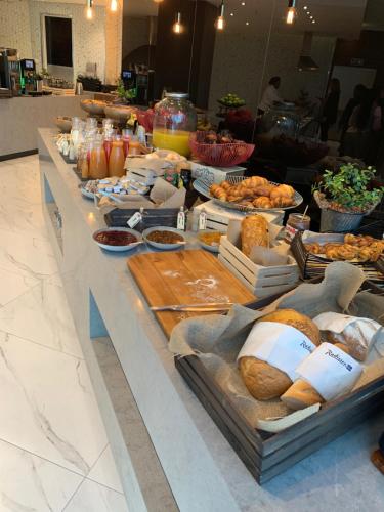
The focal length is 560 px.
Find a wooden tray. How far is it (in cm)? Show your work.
Position in the image: (184, 283)
Edge pixels: (132, 274), (253, 295)
Apparent span = sqrt((253 - 132)^2 + (295 - 274)^2) = 123 px
Real span ≈ 32.7 cm
Distance from the camera = focal length * real span / apparent span = 560 * 32.7 / 123 = 148.9 cm
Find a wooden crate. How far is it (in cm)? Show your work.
Position in the image: (258, 272)
Edge pixels: (219, 254), (293, 286)
Apparent span = sqrt((293 - 219)^2 + (286 - 254)^2) = 81 px
Real span ≈ 20.9 cm
Distance from the camera = focal length * real span / apparent span = 560 * 20.9 / 81 = 144.5 cm
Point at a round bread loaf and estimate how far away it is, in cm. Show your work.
Position in the image: (266, 373)
Edge pixels: (252, 395), (301, 314)
Apparent span = sqrt((301 - 252)^2 + (395 - 314)^2) = 95 px
Real span ≈ 18.3 cm
Distance from the camera = focal length * real span / apparent span = 560 * 18.3 / 95 = 107.9 cm
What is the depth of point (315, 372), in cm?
105.8
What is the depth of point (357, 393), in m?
1.036
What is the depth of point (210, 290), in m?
1.448
